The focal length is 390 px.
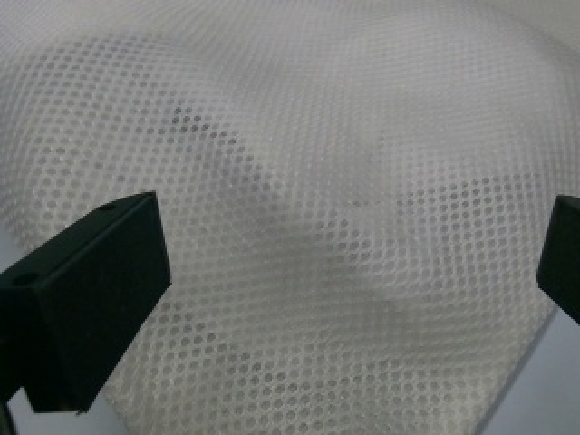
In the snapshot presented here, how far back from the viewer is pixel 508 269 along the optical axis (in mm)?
146

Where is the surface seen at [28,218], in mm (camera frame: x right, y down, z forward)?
(-92, 0, 147)

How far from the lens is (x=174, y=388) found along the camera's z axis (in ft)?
0.44

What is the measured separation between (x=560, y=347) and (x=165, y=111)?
18.9 centimetres

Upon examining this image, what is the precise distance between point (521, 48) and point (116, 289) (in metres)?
0.21

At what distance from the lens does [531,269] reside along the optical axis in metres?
0.15

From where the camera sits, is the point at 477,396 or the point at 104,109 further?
the point at 104,109

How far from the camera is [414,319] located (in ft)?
0.46

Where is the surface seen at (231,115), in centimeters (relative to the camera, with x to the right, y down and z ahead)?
(-2.5, -4.4, 17.2)

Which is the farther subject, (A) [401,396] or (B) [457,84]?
(B) [457,84]

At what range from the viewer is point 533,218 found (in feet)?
0.50

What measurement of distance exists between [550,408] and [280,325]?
107mm

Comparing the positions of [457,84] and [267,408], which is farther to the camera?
[457,84]

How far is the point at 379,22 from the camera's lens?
8.49 inches

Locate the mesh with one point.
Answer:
(341, 182)

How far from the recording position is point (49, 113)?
16.0cm

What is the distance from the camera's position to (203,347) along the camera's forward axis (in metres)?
0.14

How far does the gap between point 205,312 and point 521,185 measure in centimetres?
13.6
